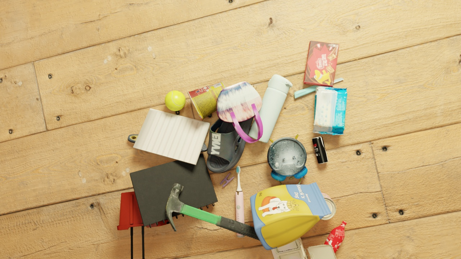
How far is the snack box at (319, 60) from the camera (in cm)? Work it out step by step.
Edge pixels: (324, 42), (317, 85)
Actual size parallel to the image plane ≈ 13.3 cm
Apparent size = √((324 - 317)² + (85 - 42)²) = 44 px
Focal length ≈ 330 px
Distance from the camera = focal length × actual size / apparent size = 330 × 13.3 / 44 = 99.8 cm
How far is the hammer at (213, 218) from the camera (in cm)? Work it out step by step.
Edge pixels: (171, 188), (258, 239)
Actual size parallel to the image plane ≈ 30.1 cm
Apparent size = √((258 - 171)² + (239 - 188)²) = 101 px
Distance from the camera = focal length × actual size / apparent size = 330 × 30.1 / 101 = 98.3 cm
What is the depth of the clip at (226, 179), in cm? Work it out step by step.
Edge pixels: (233, 176), (222, 187)
Actual size parallel to the image plane ≈ 5.1 cm
Apparent size = √((233 - 222)² + (187 - 176)²) = 16 px
Distance from the camera = focal length × actual size / apparent size = 330 × 5.1 / 16 = 105.2 cm
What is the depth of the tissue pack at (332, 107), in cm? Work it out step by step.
Edge pixels: (330, 87), (330, 134)
Actual size parallel to the image plane ≈ 14.2 cm
Apparent size = 134 - 87 = 47 px
Distance from the camera = focal length × actual size / apparent size = 330 × 14.2 / 47 = 99.7 cm
